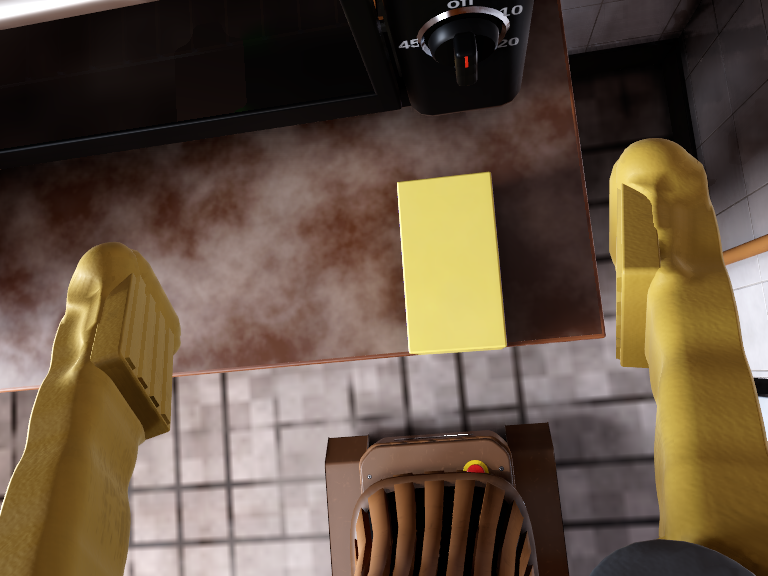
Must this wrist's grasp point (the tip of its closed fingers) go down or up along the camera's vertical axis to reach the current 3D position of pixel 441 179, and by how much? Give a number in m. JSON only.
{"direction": "up", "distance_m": 0.059}

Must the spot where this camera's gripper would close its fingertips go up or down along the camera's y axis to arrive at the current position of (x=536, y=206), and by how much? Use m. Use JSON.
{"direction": "up", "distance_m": 0.050}

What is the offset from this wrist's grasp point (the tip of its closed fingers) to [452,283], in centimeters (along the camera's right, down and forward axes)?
(4.4, 0.7, 23.3)

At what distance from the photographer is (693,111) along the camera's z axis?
1219 mm

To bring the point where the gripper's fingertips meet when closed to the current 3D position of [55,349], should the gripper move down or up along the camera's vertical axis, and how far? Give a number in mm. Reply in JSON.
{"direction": "down", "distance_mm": 21}

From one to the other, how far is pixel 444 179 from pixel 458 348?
10.7 cm

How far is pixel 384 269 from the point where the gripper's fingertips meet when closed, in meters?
0.313

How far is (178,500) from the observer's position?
1.400 meters

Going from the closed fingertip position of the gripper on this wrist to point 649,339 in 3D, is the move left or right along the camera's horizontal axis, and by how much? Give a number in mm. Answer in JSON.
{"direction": "right", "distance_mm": 44}

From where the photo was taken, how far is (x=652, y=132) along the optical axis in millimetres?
1332

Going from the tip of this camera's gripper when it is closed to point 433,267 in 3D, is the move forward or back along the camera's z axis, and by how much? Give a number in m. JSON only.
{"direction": "forward", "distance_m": 0.236}

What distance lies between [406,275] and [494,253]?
0.183ft

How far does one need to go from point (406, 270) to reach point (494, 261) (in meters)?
0.055

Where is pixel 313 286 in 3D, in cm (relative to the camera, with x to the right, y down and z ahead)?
(-5.4, -0.1, 45.5)

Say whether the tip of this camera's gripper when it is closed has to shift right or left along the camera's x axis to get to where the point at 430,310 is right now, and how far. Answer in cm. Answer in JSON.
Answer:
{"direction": "right", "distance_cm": 3.1}

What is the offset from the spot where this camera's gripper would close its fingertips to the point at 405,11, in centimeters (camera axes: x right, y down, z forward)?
(1.3, -12.9, 16.3)

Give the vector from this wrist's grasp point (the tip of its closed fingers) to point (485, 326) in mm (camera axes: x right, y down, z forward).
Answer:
(63, 33, 227)

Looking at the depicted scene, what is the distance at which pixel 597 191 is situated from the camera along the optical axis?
4.381 ft

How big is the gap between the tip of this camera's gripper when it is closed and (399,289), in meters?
0.309

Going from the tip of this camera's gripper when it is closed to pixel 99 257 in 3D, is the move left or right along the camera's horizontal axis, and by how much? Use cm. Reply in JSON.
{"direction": "left", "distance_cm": 5.8}
